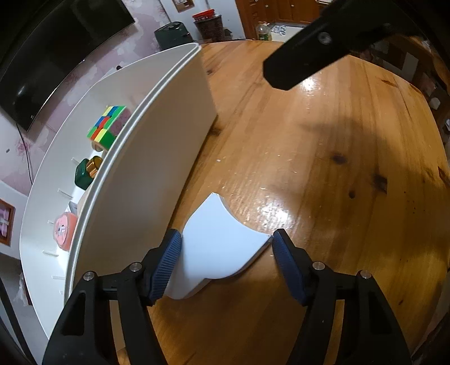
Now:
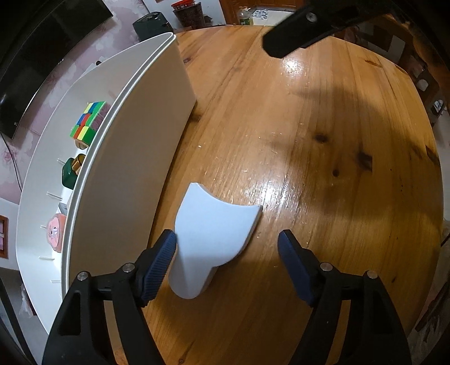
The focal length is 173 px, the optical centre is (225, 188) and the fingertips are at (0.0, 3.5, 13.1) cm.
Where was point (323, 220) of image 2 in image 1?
[336, 241]
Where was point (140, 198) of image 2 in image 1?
[156, 206]
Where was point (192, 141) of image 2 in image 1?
[211, 154]
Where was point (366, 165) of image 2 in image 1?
[381, 187]
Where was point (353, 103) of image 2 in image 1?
[371, 123]
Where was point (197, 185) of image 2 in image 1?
[216, 195]
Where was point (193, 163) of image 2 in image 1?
[211, 176]
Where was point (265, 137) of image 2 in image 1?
[285, 156]
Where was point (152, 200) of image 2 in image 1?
[167, 209]
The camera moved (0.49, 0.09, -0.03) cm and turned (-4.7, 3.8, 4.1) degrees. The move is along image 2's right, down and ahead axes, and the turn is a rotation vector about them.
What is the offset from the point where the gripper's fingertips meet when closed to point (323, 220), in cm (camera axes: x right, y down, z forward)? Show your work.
Same point in image 1: (336, 241)
Lens distortion: too large to triangulate
Depth by eye ≈ 11.3 cm
Right of the camera ≈ 7.3 cm
Down from the camera ≈ 2.4 cm
Offset = (right, down, depth) - fingertips = (7.3, 2.4, 11.3) - (0.0, 3.5, 13.1) = (7.3, -1.1, -1.8) cm
Between the fingers? no
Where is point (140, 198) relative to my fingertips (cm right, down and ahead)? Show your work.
Same point in image 1: (156, 206)
Lens distortion: small
With the camera's turn undone = (156, 206) rotated by (4.7, -3.8, -4.1) degrees = (144, 197)
Parallax in x = 144 - 140 = 4 px, too small to triangulate
Depth by eye ≈ 11.9 cm
Right of the camera ≈ -6.4 cm
Down from the camera ≈ 0.8 cm
Offset = (right, down, depth) - fingertips = (-6.4, 0.8, 11.9) - (0.0, 3.5, 13.1) = (-6.4, -2.7, -1.2) cm
Between the fingers? no
